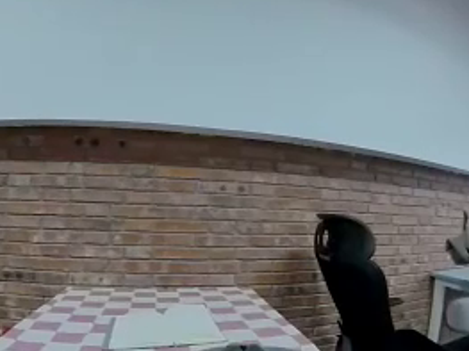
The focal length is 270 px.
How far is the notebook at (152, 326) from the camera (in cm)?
75.7
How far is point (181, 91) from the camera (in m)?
1.016
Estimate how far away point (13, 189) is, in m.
0.957
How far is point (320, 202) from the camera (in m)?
1.312
